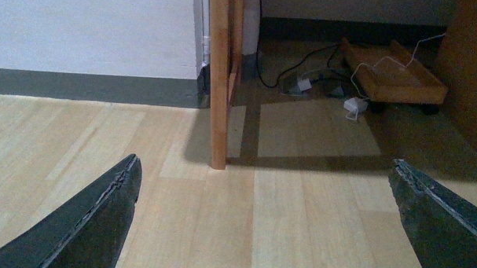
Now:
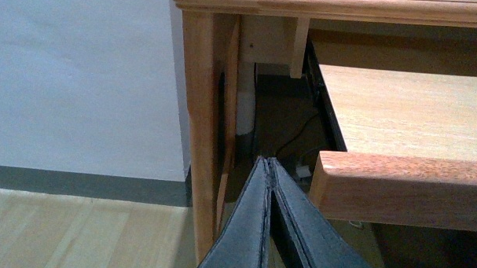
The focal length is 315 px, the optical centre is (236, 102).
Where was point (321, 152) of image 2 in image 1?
moved
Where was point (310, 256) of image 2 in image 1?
on the gripper
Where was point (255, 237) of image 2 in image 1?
on the gripper
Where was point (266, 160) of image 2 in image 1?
on the gripper
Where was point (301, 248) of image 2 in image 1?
on the gripper
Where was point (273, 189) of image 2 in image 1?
on the gripper
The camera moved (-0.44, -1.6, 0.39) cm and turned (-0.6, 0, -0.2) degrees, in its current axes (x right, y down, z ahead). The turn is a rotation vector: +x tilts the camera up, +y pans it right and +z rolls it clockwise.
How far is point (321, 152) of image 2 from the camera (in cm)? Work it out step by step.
Match in image 1: it moved, so can't triangulate
Depth ≈ 20.3 cm
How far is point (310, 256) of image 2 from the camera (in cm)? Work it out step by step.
Match in image 1: it moves with the camera, so can't triangulate
Depth ≈ 6.2 cm
